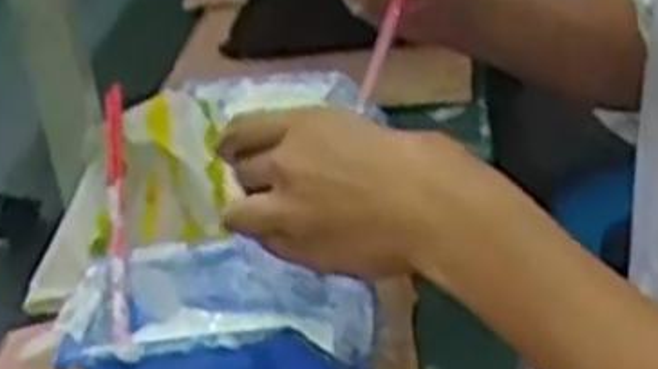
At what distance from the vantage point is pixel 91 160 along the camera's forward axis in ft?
3.600

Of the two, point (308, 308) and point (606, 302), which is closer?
point (606, 302)

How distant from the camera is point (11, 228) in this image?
1278mm

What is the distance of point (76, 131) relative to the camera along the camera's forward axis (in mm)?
1118

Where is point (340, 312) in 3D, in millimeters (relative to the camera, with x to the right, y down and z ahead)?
(8, 87, 891)

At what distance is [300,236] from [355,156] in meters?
0.056

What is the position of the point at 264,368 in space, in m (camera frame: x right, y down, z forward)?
(-0.040, 0.113, 0.805)

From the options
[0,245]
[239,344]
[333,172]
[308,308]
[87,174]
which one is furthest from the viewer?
[0,245]

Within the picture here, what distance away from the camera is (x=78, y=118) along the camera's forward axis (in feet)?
3.644

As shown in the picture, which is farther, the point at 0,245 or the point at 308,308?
the point at 0,245

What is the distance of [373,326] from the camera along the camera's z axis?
0.867 metres

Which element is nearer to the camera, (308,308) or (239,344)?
(239,344)

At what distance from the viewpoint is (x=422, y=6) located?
94.0 cm

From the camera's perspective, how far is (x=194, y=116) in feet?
3.531

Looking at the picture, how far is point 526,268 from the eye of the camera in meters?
0.585

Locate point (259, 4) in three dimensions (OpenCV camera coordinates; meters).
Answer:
(-0.088, -0.229, 1.690)

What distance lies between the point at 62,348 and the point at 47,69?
0.356 m

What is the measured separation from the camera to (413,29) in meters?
0.966

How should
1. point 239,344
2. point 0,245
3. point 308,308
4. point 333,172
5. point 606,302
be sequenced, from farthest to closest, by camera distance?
point 0,245 → point 308,308 → point 239,344 → point 333,172 → point 606,302

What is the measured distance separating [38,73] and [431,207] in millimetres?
590

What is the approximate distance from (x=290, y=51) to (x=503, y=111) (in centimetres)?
31.8

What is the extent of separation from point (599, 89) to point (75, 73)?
0.458 m

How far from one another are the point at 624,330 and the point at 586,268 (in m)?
0.039
